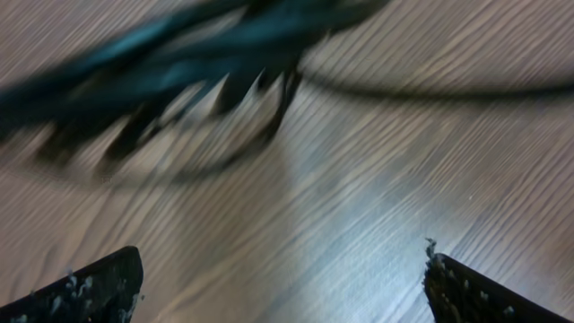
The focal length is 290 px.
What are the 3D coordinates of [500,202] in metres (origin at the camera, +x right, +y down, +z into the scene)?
(0.229, 0.044, 0.312)

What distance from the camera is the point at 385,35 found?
29.0 cm

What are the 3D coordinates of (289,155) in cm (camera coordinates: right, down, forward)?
(0.1, -0.6, 29.1)

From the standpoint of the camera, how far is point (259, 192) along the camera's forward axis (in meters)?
0.29

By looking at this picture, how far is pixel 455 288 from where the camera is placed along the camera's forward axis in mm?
79

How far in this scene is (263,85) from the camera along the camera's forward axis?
284 mm

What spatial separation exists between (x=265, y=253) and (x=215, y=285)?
59 millimetres

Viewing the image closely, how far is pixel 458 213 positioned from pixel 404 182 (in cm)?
7.0

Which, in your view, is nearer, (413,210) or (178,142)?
(178,142)

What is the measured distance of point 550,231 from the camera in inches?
12.55

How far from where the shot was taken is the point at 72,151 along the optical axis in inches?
10.82

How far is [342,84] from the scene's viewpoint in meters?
0.29

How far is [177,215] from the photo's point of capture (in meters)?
0.29

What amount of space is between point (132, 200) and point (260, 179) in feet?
0.41

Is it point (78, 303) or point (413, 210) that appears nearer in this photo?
point (78, 303)

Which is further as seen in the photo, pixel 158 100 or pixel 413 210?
pixel 413 210

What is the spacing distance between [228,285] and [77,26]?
0.29 m
